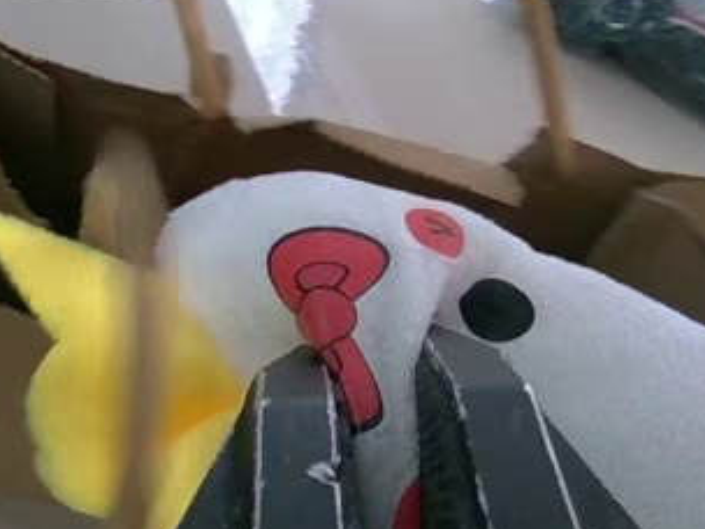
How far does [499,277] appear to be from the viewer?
0.11m

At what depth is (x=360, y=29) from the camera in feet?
1.70

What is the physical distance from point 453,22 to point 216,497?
0.52m

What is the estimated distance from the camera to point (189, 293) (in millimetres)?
109

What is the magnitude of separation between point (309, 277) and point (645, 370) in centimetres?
4.0

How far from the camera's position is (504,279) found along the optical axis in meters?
0.11

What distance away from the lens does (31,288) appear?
0.12 metres

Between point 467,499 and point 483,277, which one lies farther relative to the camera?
point 483,277

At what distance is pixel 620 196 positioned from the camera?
187mm

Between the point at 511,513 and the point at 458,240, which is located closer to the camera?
the point at 511,513

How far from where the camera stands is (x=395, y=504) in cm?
8.3

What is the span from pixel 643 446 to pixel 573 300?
0.02m

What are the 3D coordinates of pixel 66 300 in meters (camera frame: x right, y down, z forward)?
(-0.037, 0.005, 0.114)

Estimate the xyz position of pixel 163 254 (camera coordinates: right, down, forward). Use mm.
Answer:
(-24, -1, 115)

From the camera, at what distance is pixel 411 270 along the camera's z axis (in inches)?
4.11

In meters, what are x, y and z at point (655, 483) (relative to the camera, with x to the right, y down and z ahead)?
(0.031, 0.023, 0.098)

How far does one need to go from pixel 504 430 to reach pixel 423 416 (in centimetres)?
1.2

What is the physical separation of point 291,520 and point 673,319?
0.07 meters

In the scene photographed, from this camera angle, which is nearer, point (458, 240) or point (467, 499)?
point (467, 499)

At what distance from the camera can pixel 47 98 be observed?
143 mm

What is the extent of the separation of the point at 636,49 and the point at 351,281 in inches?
20.43
